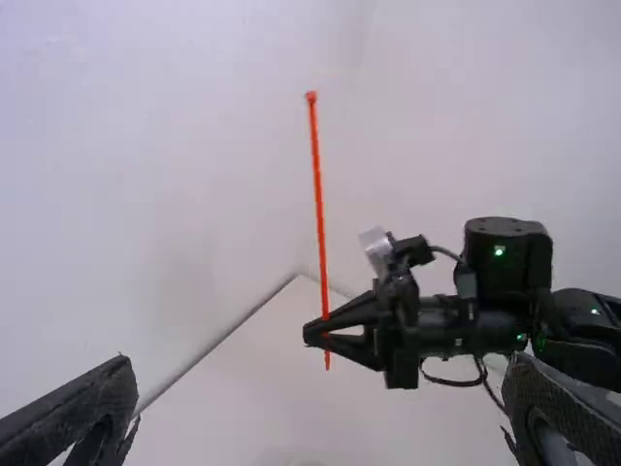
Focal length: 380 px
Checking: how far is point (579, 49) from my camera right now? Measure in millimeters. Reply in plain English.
Somewhere near 712 mm.
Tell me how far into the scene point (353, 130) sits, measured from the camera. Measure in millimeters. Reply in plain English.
946 mm, roughly.
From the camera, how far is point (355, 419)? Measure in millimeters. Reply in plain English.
Maybe 727 mm.
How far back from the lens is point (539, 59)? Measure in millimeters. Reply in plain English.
Maybe 743 mm.
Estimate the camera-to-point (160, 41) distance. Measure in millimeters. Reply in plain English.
409 mm.
